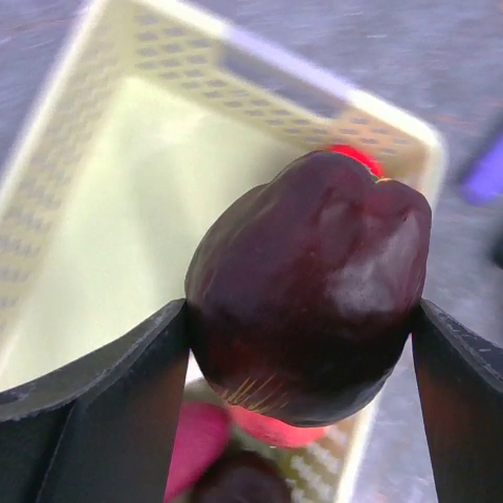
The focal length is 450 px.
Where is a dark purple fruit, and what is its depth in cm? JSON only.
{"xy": [310, 283], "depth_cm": 11.3}
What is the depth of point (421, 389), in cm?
13.0
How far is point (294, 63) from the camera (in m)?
0.25
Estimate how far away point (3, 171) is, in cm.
27.6
